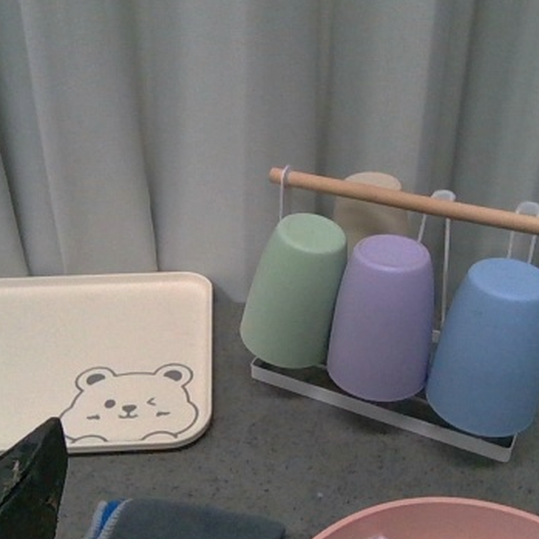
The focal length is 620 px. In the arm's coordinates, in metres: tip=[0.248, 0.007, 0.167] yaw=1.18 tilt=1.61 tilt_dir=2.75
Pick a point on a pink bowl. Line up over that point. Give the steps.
Pink bowl: at (462, 535)
Spot straight below the gripper: below the image
Gap right in the image: about 0.093 m
Gap up in the image: about 0.147 m
Image right, in the arm's axes = (cos(yaw), sin(yaw)) = (cos(1.18), sin(1.18)) = (0.381, 0.925)
Image up, in the arm's axes = (-sin(yaw), cos(yaw)) = (-0.925, 0.381)
Move = gap right * image right + gap up * image up = 0.093 * (0.381, 0.925) + 0.147 * (-0.925, 0.381) = (-0.101, 0.142) m
New position = tip + move = (0.248, 0.007) + (-0.101, 0.142) = (0.147, 0.149) m
Length of the move = sqrt((-0.101)^2 + 0.142^2) = 0.174 m
Lined up before moving (within 0.02 m)? 0.174 >= 0.02, so no
